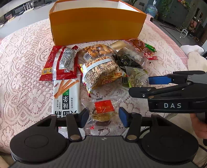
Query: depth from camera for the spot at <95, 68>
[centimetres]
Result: 17.3
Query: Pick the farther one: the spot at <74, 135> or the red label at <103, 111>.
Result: red label at <103, 111>
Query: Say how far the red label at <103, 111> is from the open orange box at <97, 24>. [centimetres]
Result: 23.1
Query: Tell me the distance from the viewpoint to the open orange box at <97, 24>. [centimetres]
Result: 23.0
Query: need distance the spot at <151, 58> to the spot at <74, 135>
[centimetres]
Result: 26.7
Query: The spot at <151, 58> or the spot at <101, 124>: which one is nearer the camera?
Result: spot at <101, 124>
